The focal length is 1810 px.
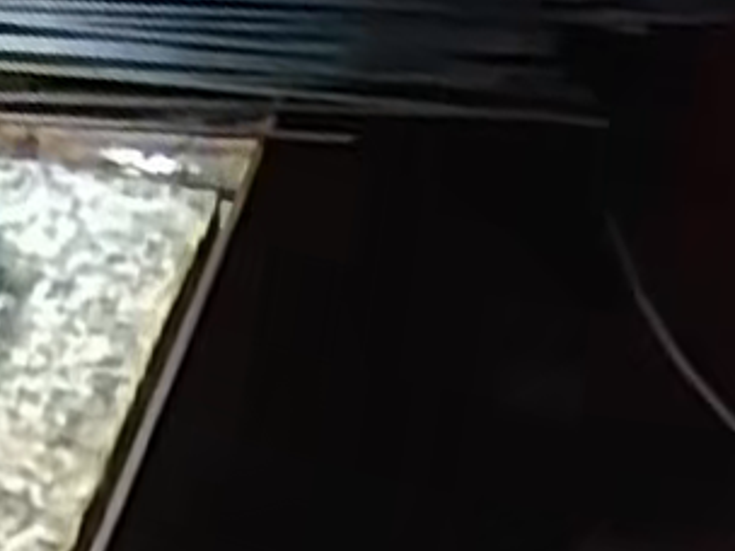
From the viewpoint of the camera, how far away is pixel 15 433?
0.41 metres

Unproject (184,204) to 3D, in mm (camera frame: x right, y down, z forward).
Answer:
(-48, -19, 476)

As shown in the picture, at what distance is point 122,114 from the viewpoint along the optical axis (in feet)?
1.75

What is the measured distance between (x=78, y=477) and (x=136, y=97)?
16.2 cm

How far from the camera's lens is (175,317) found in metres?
0.45

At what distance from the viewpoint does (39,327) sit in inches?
17.33

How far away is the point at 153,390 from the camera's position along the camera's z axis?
1.435 feet

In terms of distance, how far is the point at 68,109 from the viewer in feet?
1.75

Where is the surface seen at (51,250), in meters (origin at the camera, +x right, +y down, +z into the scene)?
(-0.081, -0.006, 0.462)

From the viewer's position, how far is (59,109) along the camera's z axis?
53.4 centimetres

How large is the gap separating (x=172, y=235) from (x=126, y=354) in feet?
0.15

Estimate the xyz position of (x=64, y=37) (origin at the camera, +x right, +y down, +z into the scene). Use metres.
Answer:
(-0.092, -0.072, 0.543)

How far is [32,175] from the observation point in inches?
19.18

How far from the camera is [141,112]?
531mm
